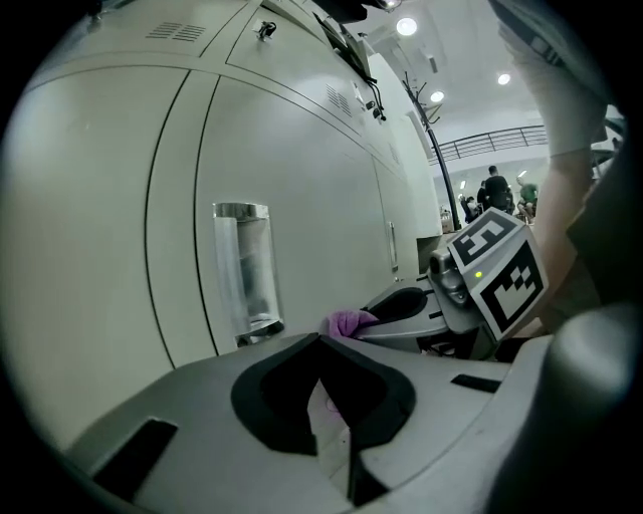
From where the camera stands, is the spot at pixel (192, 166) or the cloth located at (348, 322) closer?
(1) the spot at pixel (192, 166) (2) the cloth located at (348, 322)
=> 1
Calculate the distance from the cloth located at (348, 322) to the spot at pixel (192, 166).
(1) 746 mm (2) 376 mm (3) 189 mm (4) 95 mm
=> 3
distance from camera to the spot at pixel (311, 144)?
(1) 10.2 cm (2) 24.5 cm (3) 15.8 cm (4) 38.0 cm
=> 3
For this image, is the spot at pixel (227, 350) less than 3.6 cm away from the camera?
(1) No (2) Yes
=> 1
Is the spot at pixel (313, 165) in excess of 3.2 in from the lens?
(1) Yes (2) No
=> 1
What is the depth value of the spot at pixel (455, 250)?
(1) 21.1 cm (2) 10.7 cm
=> 2
